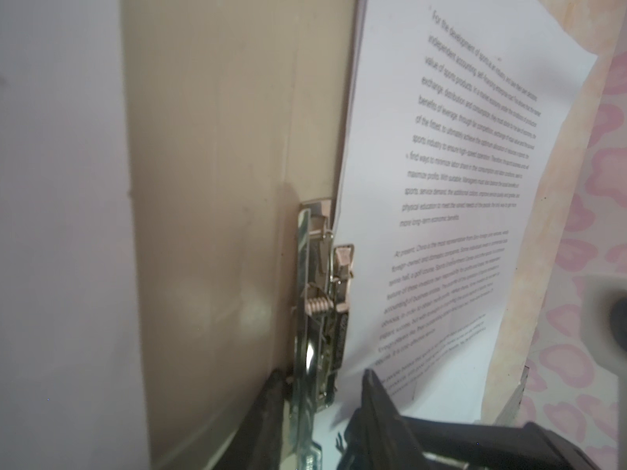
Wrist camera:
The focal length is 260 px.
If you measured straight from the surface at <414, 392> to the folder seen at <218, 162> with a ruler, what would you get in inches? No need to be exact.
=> 6 inches
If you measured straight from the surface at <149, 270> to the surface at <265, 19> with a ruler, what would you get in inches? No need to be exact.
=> 2 inches
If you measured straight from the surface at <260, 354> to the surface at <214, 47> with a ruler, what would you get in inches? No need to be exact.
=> 3 inches
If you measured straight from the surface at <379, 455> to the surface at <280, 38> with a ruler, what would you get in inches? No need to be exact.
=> 4 inches
